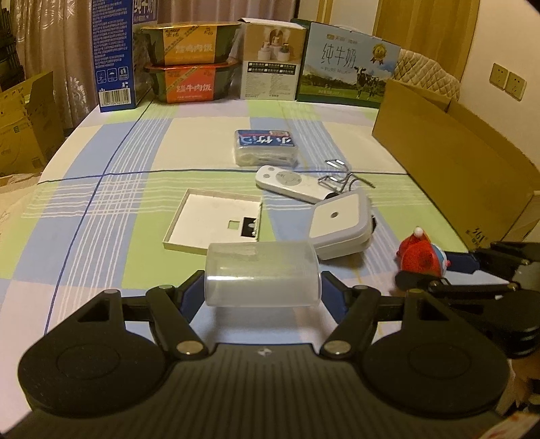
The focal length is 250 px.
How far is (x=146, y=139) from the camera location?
14.25 inches

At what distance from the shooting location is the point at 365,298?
0.09 m

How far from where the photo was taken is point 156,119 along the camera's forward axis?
41.4 centimetres

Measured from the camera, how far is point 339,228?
0.681ft

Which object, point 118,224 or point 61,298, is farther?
point 118,224

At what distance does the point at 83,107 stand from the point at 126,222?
156.7cm

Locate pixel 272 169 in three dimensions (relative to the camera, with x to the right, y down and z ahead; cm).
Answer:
(1.1, -5.7, 31.7)

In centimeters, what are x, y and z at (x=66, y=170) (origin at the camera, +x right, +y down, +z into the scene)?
(-29.8, -6.6, 29.0)

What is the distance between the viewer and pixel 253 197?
11.10 inches

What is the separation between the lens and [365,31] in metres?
0.60

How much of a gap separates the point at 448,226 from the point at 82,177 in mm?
523

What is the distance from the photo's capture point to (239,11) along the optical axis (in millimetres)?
1046

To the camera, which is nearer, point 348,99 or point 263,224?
point 263,224

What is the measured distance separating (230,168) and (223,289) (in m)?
0.22

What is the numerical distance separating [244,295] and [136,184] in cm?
22.4

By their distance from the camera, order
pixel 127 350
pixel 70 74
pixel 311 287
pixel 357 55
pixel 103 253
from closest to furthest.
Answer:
1. pixel 127 350
2. pixel 311 287
3. pixel 103 253
4. pixel 357 55
5. pixel 70 74

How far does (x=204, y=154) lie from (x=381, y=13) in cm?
70.4

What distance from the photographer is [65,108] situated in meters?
1.16

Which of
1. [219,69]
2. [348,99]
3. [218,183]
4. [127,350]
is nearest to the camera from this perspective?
[127,350]

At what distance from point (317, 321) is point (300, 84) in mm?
502

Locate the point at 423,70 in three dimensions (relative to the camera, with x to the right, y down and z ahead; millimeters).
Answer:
(536, -481, 617)

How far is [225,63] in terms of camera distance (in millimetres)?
443

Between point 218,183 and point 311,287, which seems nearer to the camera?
point 311,287
